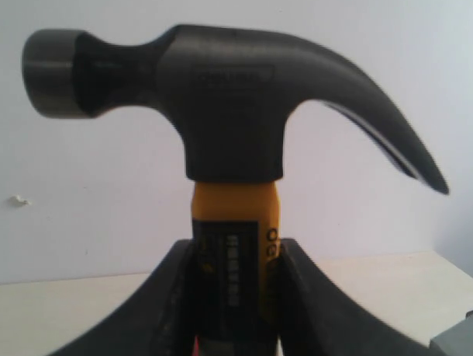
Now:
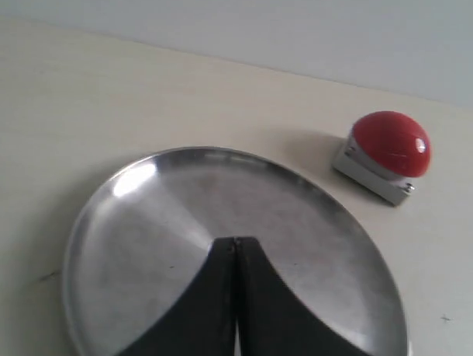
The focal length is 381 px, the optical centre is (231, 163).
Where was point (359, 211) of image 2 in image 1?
out of view
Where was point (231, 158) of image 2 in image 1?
out of view
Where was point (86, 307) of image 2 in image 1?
out of view
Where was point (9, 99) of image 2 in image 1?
out of view
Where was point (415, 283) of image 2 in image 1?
out of view
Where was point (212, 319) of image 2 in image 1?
on the gripper
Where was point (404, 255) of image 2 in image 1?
out of view
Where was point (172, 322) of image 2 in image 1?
on the gripper
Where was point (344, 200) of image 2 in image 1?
out of view
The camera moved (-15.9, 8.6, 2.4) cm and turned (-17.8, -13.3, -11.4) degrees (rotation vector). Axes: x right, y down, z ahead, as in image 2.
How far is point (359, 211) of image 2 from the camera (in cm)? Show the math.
Same point in image 1: out of view, so can't triangulate
Depth ≈ 40.0 cm
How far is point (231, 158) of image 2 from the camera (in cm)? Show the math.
Same point in image 1: out of view, so can't triangulate
Depth ≈ 37.5 cm
